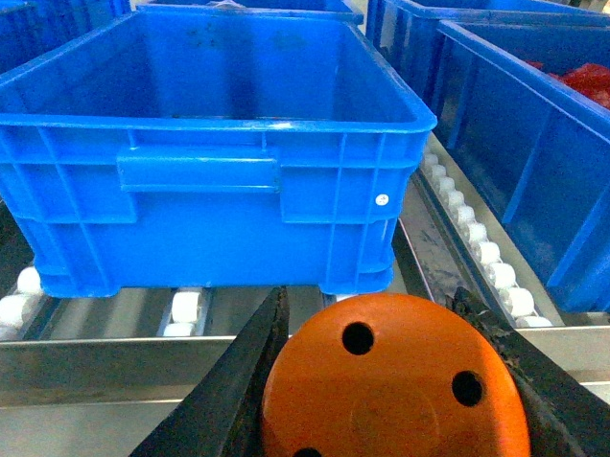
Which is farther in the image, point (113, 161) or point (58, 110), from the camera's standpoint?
point (58, 110)

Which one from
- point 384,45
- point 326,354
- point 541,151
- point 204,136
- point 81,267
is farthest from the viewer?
point 384,45

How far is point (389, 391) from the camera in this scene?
0.064 metres

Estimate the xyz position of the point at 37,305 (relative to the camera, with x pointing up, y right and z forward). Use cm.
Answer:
(-7.2, -25.1, 36.0)

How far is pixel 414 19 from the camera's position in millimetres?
685

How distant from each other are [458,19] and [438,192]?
1.014 feet

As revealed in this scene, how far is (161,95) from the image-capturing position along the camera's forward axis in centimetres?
63.9

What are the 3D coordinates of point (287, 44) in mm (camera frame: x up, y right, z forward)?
(292, -28, 611)

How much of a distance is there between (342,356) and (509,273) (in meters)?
0.401

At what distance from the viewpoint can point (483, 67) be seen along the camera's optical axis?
1.632 ft

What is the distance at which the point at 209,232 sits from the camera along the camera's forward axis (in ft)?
0.977

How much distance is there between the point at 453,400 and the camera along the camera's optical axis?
6.3cm

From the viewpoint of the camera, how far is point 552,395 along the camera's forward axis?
6.2 centimetres

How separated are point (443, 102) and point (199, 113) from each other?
41.8 centimetres

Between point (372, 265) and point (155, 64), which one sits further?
point (155, 64)

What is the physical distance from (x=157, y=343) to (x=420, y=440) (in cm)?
26.9

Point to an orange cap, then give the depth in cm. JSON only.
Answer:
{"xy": [396, 382], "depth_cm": 6.4}

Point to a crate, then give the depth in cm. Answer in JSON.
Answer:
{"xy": [210, 161], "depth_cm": 24.8}

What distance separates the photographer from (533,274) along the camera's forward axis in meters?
0.420
